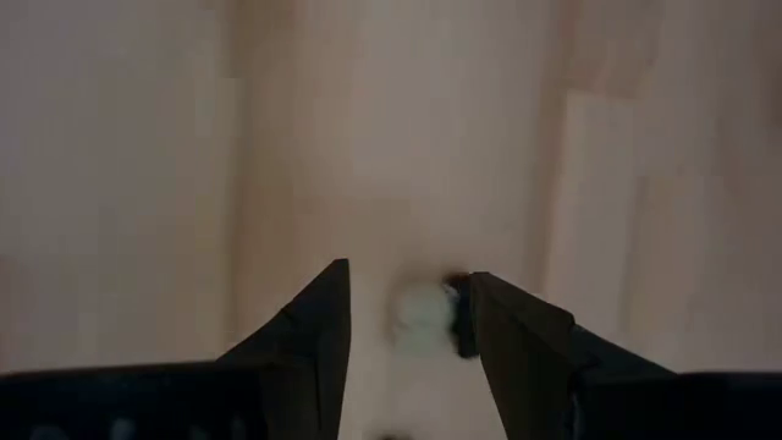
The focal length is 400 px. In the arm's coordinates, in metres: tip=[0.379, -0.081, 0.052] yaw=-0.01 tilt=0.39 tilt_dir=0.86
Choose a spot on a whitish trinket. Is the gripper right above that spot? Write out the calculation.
Whitish trinket: pixel (419, 320)
Going straight down, the gripper lands at: (385, 264)
Offset right in the picture ≈ 0.015 m
Offset up in the picture ≈ -0.025 m
Picture right, in the arm's axes = (cos(yaw), sin(yaw)) = (cos(-0.01), sin(-0.01)) = (1.000, -0.010)
Picture up, in the arm's axes = (-sin(yaw), cos(yaw)) = (0.010, 1.000)
Move = offset right × picture right + offset up × picture up = 0.015 × (1.000, -0.010) + (-0.025) × (0.010, 1.000) = (0.015, -0.025) m
Target = tip + move = (0.379, -0.081) + (0.015, -0.025) = (0.394, -0.106) m
Length of the move = √(0.015² + (-0.025)²) = 0.029 m
Lined up (within 0.02 m)? 0.029 ≥ 0.02, so no
